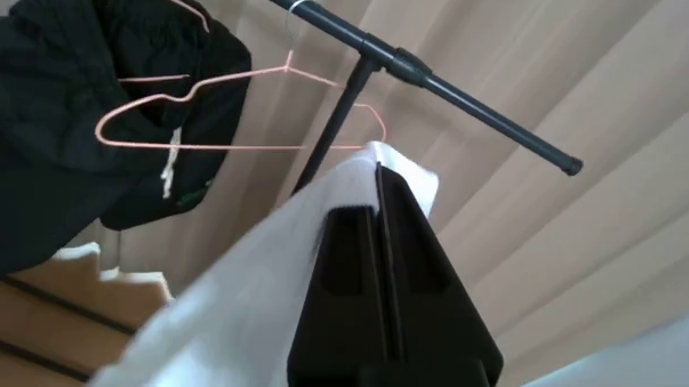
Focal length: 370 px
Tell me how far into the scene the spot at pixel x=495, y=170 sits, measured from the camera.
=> 30.9 inches.
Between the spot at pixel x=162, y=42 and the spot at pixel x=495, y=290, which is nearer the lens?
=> The spot at pixel x=162, y=42.
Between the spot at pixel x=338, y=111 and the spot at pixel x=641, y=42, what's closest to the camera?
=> The spot at pixel x=338, y=111.
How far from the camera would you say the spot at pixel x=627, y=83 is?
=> 24.8 inches.
